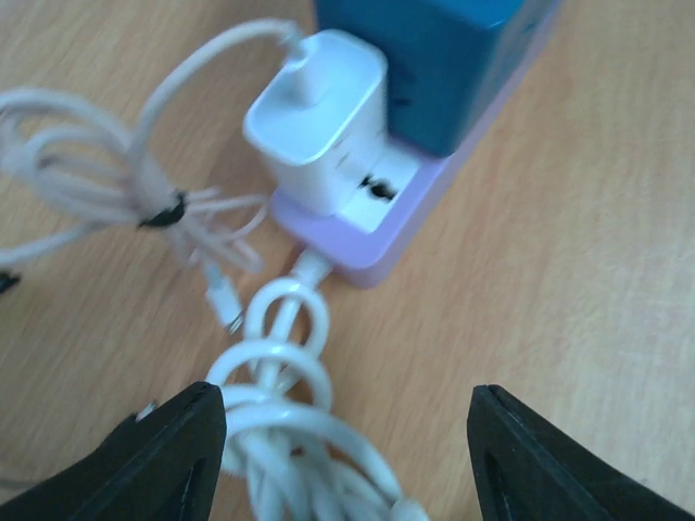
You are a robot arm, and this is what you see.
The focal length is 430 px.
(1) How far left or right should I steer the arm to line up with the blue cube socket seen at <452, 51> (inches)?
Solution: right: 1.0
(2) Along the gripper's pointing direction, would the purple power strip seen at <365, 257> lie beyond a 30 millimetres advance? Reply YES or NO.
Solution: YES
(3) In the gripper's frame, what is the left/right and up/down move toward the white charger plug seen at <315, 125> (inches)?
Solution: left: 0.4 and up: 2.1
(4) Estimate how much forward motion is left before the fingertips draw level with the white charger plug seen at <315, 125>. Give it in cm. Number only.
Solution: 5.2
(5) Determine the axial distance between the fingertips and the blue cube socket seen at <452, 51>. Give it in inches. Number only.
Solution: 2.0
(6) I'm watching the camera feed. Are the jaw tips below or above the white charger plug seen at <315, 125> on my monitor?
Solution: below
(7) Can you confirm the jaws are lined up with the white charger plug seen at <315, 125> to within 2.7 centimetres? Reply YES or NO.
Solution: NO
